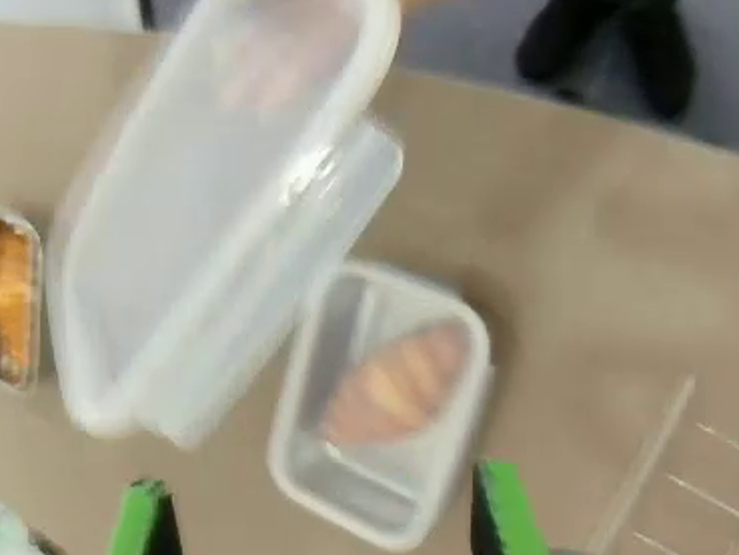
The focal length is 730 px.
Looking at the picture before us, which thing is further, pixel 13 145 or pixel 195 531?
pixel 13 145

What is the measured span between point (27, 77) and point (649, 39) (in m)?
1.011

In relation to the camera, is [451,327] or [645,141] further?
[451,327]

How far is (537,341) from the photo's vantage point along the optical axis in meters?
0.493

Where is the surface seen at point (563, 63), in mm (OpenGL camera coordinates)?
(358, 401, -1280)

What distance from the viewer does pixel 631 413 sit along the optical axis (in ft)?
1.510

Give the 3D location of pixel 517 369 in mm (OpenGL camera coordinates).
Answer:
(104, -64, -501)

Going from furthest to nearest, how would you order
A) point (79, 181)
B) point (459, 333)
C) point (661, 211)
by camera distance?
point (79, 181)
point (459, 333)
point (661, 211)

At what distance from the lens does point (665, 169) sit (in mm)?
448

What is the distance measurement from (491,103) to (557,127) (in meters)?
0.052

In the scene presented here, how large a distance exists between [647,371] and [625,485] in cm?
8.0

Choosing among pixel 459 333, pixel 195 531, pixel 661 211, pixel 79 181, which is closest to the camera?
pixel 661 211

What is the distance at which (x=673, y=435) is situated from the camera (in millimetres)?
445

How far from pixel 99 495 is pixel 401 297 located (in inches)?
17.06

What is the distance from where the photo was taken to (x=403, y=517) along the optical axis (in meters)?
0.541

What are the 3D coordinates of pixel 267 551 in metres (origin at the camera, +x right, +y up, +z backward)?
(-0.091, -0.245, -0.614)

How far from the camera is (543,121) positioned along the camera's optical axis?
48.8 cm

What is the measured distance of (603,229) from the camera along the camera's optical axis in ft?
1.540

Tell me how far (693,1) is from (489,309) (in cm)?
102.6

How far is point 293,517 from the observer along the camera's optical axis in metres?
0.599

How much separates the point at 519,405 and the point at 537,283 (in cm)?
8.7

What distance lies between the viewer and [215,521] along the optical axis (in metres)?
0.646

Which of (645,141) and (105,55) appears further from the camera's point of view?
(105,55)
